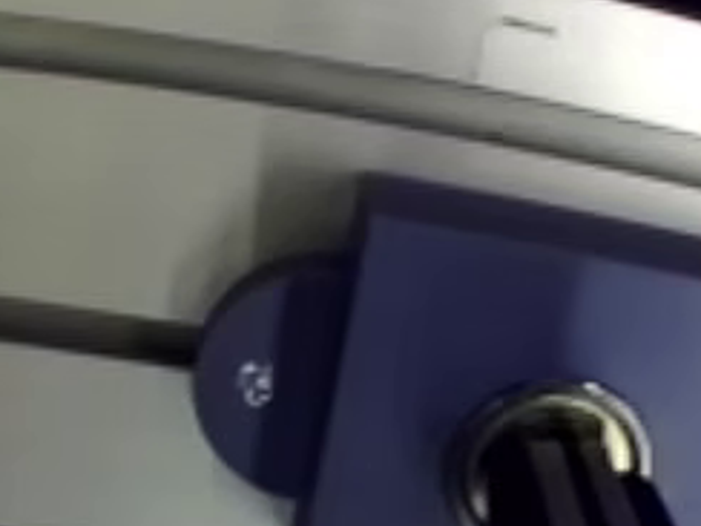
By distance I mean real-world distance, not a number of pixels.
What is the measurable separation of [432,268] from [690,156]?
5.8 centimetres

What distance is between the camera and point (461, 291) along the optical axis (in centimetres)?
16.7

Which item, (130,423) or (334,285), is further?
(130,423)

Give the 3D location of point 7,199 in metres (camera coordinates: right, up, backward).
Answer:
(-0.059, 0.012, -0.184)

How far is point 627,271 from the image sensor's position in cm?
16.7

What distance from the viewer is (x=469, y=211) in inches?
6.87

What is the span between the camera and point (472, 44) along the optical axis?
17.8cm

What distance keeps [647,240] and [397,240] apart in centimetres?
4.6

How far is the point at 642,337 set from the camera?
0.170m

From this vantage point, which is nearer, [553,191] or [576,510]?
[576,510]

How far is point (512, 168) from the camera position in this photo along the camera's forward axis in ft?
0.610

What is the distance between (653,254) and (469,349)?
35mm

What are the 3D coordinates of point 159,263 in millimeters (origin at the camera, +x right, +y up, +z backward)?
(-33, 0, -189)

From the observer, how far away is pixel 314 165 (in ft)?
0.605

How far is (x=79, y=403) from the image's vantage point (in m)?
0.198

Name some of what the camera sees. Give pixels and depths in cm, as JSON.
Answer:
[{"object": "blue housing", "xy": [426, 317], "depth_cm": 16.8}]

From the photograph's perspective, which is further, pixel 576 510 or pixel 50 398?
pixel 50 398
